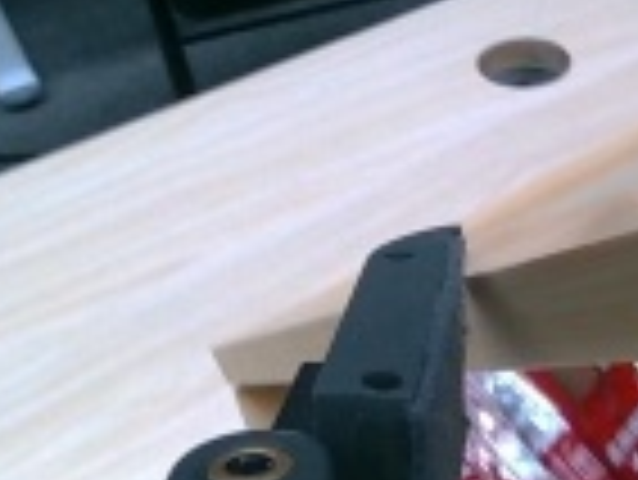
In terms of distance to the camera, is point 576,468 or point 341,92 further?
point 341,92

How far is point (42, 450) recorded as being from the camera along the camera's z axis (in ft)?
1.21

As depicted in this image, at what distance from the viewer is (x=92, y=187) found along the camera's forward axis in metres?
0.49

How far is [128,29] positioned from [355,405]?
77.19 inches

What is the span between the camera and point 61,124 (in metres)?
1.74

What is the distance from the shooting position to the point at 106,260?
44.4 centimetres

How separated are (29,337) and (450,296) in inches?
13.63

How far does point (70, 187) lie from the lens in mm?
489

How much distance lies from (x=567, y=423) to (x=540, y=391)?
0.042 ft

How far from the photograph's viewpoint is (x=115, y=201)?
1.558 ft

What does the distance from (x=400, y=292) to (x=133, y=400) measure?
30.1 centimetres

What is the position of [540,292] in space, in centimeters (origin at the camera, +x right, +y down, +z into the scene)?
(2.3, 0.5, 9.8)

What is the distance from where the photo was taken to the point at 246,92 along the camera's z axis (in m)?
0.53

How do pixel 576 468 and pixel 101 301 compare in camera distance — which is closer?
pixel 576 468

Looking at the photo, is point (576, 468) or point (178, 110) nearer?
point (576, 468)

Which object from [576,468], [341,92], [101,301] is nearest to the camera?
[576,468]

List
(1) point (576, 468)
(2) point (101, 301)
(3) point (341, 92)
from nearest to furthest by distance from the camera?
(1) point (576, 468), (2) point (101, 301), (3) point (341, 92)

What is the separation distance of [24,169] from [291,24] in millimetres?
1417

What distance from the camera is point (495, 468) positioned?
9.52 inches

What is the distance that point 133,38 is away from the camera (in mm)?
1928

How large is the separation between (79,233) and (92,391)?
9.8cm

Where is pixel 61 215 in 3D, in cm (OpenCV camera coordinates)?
(-11.1, -1.1, 47.3)

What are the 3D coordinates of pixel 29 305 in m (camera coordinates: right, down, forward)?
(-0.113, 0.027, 0.429)
